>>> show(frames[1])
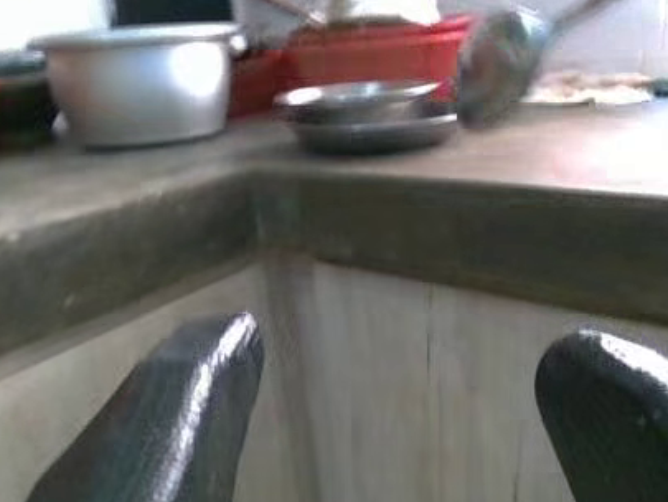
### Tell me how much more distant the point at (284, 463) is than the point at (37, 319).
about 235 millimeters

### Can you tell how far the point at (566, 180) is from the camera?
about 455 millimeters

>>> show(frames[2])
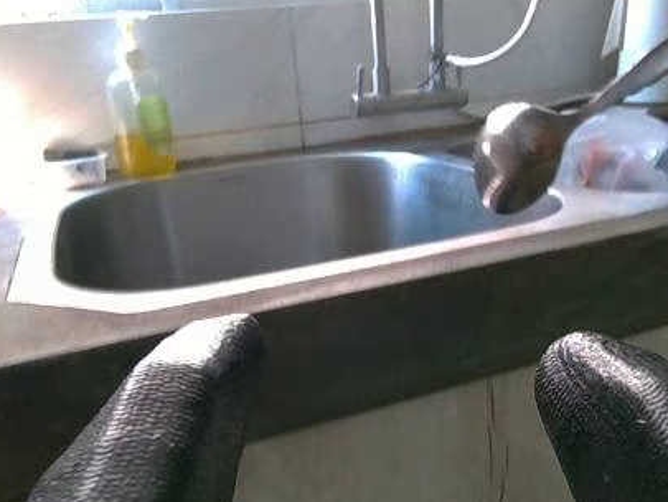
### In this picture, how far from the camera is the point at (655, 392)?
about 75 millimeters

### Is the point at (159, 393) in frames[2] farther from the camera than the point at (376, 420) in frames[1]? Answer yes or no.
no

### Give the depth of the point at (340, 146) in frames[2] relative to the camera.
about 964 millimeters

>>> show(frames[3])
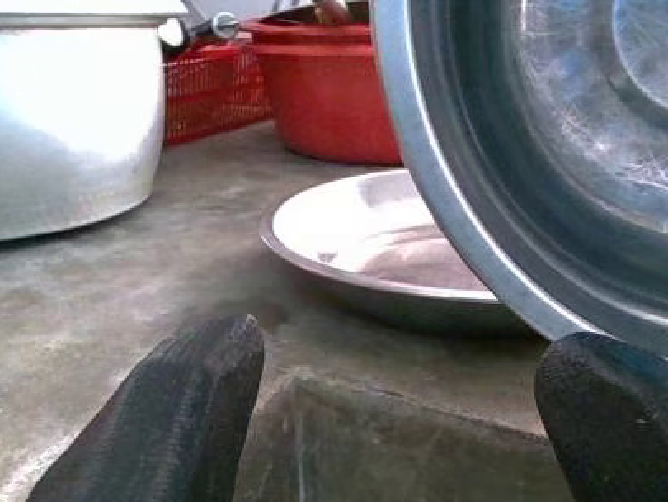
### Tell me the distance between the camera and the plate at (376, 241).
about 341 millimeters

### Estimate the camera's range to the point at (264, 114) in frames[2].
about 951 millimeters

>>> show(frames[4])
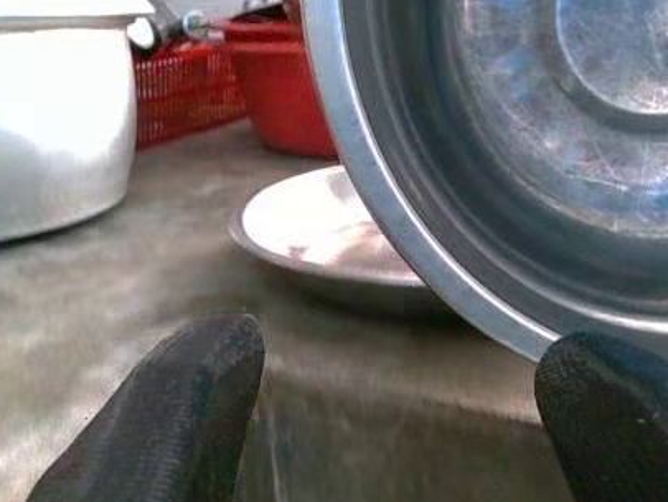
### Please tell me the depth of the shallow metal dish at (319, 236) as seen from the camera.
about 338 millimeters

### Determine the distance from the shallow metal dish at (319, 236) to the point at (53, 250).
about 145 millimeters

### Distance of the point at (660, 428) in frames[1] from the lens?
about 69 millimeters

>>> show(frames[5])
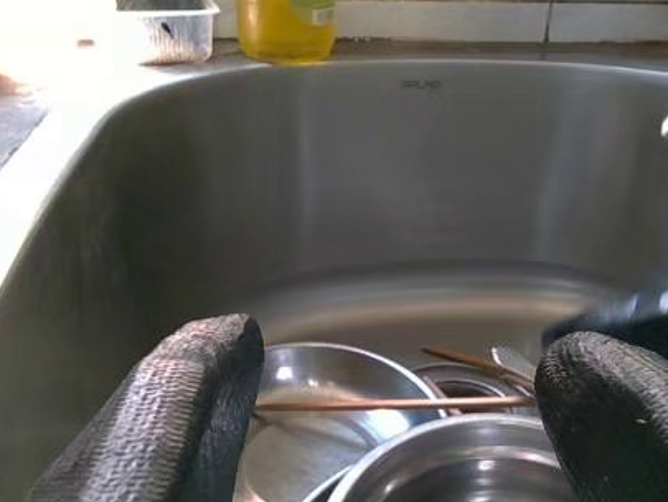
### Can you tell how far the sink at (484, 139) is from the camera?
about 519 millimeters

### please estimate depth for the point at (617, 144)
about 504 millimeters

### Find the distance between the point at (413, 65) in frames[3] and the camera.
about 128 millimeters

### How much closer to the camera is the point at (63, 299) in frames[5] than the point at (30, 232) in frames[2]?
400 millimeters

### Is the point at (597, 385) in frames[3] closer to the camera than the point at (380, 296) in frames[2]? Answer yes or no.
yes

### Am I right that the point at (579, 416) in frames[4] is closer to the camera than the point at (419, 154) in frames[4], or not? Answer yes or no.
yes

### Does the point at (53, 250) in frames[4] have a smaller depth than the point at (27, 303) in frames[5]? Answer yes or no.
no

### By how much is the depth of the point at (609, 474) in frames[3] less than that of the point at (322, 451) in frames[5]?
336 millimeters

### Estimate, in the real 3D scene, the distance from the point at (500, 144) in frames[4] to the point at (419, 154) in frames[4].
about 28 millimeters

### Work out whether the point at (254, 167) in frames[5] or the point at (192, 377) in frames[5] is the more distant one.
the point at (254, 167) in frames[5]

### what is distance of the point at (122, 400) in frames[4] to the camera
about 71 millimeters

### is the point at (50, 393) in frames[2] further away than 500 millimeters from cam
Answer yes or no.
no

